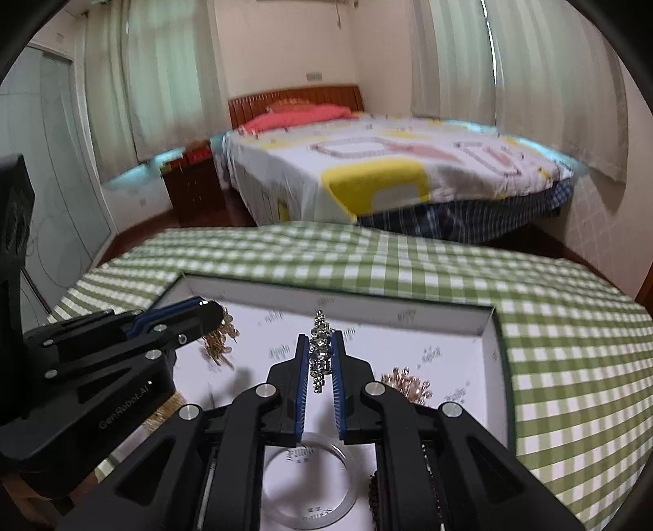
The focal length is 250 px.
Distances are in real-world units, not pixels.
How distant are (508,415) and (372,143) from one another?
0.689 m

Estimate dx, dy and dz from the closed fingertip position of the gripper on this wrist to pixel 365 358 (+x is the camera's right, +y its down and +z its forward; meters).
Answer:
(0.037, 0.027, 0.066)

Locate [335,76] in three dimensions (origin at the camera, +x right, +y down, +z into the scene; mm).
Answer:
(186, -2171, 2007)

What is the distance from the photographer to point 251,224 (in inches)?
64.77

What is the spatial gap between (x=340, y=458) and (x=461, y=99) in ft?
6.214

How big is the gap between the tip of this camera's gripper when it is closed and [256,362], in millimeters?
100

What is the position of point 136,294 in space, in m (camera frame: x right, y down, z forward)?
(-0.281, 0.021, 0.311)

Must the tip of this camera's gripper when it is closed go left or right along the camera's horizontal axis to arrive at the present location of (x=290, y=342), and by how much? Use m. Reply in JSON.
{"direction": "left", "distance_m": 0.026}

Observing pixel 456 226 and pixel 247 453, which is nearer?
pixel 247 453

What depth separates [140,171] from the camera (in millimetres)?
1740

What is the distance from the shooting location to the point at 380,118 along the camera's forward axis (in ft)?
6.003

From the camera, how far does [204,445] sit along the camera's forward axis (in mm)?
61

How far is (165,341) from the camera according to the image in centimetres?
9.7

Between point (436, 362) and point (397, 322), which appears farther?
point (397, 322)

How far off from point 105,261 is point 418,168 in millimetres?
2276

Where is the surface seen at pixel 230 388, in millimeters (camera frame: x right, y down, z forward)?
(-73, 90, 185)

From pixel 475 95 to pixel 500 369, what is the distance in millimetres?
1731

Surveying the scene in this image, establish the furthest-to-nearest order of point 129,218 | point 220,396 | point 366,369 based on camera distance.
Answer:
point 129,218 > point 220,396 > point 366,369

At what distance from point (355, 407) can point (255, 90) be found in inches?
102.56

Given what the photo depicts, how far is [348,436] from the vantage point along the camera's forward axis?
6.7 centimetres

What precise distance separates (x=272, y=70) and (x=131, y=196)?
1832mm

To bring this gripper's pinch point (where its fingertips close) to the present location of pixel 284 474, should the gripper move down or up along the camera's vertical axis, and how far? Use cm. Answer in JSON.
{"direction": "down", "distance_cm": 9.2}

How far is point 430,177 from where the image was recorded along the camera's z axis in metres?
0.431

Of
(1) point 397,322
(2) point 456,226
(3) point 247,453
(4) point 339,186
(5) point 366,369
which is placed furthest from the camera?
(2) point 456,226

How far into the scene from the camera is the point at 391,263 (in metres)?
0.271

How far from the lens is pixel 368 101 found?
6.942ft

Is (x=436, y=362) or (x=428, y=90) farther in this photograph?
(x=428, y=90)
